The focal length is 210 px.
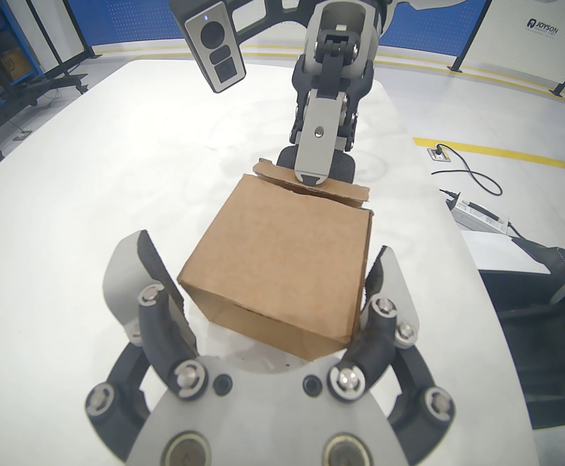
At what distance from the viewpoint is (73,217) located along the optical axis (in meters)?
0.211

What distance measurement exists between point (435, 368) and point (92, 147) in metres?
0.451

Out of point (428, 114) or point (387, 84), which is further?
point (387, 84)

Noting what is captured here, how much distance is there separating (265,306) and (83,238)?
0.207 meters

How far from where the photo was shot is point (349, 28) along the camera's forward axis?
0.126 metres

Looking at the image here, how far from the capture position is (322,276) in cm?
10.3

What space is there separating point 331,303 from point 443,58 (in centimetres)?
368.3

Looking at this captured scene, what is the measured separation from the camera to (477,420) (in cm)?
12.6

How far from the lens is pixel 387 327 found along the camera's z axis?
7.6 cm

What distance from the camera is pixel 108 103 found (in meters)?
0.352

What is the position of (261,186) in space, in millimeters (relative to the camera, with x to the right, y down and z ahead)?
(-5, -32, 135)

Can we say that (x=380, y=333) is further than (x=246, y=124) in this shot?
No

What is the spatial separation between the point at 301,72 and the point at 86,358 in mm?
242

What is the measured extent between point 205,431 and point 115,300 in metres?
0.054

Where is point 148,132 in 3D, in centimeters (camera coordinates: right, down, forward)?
(-17.9, -15.5, 30.4)

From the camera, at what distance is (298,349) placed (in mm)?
126

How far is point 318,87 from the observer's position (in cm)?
12.2

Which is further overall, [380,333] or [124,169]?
[124,169]

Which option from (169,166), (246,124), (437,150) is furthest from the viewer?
(437,150)

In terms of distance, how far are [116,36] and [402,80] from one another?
3.290m

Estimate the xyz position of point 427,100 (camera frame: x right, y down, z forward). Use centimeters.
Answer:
(137.4, -119.4, 174.3)

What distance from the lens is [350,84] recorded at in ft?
0.407

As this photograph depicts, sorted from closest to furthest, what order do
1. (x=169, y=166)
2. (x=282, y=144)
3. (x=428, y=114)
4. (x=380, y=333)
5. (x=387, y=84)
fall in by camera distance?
(x=380, y=333) → (x=169, y=166) → (x=282, y=144) → (x=428, y=114) → (x=387, y=84)
